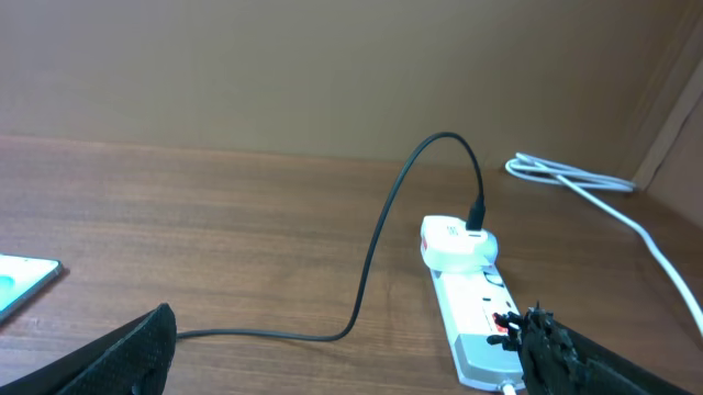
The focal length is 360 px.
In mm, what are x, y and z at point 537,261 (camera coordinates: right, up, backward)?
(217, -75, -405)

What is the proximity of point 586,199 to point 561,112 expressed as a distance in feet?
0.480

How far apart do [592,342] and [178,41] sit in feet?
1.988

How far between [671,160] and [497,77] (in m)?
0.315

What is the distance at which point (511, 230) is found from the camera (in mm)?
456

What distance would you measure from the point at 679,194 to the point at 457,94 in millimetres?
377

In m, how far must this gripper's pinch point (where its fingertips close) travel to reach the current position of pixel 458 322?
0.222

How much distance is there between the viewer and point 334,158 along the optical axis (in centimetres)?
61.1

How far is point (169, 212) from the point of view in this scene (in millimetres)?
431

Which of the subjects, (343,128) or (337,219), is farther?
(343,128)

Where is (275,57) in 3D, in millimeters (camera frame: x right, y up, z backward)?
(-110, 211, -539)

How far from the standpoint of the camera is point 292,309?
315 millimetres

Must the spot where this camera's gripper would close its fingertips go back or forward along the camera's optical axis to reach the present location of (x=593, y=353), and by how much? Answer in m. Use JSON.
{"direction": "back", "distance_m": 0.026}

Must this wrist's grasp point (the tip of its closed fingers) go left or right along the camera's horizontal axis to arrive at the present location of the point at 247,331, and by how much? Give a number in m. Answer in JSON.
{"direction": "left", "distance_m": 0.081}

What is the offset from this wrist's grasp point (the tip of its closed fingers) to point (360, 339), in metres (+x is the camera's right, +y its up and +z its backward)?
(0.011, -0.084, -0.199)

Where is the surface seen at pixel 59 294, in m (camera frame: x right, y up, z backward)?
(-0.251, -0.086, -0.307)

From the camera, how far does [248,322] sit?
11.77 inches

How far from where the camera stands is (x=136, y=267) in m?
0.344

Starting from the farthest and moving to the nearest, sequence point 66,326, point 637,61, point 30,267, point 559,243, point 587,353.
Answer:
1. point 637,61
2. point 559,243
3. point 30,267
4. point 66,326
5. point 587,353

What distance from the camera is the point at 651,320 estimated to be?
1.112 feet

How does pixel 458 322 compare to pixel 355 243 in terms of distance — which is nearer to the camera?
pixel 458 322

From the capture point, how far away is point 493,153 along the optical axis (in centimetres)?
61.4

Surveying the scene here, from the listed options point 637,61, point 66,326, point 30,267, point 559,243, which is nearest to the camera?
point 66,326

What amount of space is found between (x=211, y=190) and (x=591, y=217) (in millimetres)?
537

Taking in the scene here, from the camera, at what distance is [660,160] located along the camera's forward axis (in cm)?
58.0

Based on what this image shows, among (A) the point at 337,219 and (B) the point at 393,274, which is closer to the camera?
(B) the point at 393,274

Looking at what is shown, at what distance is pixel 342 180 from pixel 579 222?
34.0 centimetres
